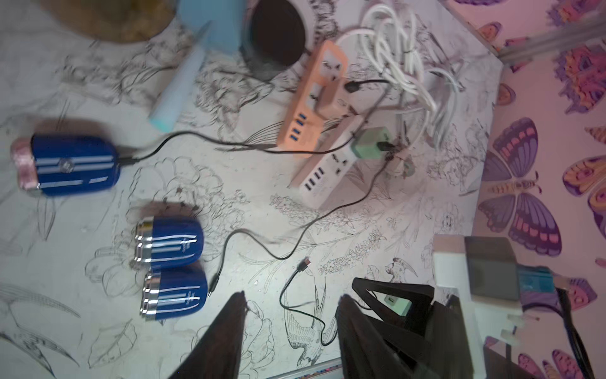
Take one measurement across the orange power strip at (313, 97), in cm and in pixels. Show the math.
True size ≈ 15.9 cm
Endpoints: (292, 150), (335, 45)
Size in pixels = √((335 − 292)² + (150 − 45)²) = 113 px
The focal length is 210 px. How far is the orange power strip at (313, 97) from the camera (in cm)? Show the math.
Depth = focal length × true size / size in pixels = 210 × 15.9 / 113 = 29.5 cm
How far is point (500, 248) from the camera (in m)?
0.144
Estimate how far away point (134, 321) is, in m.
0.259
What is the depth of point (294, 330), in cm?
36.5
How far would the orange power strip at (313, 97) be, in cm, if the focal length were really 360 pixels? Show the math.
Depth = focal length × true size / size in pixels = 360 × 15.9 / 113 = 50.7 cm
